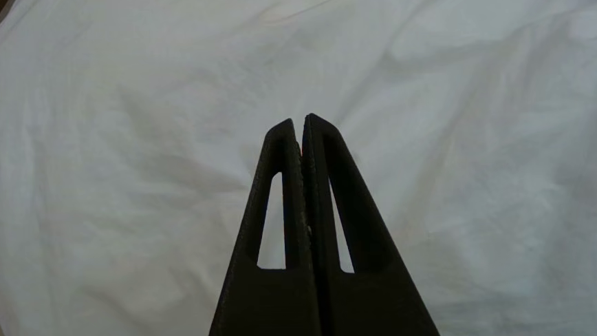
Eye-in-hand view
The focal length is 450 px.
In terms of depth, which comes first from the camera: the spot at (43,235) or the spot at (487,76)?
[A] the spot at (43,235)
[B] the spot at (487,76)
B
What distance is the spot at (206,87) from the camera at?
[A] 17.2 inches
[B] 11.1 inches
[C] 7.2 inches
B
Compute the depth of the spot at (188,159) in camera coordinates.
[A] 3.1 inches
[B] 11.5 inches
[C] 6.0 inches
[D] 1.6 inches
B
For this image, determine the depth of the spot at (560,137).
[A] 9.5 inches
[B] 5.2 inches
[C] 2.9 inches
A
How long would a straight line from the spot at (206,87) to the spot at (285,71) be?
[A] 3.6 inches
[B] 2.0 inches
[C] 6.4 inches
B
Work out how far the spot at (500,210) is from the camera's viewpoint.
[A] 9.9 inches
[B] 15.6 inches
A
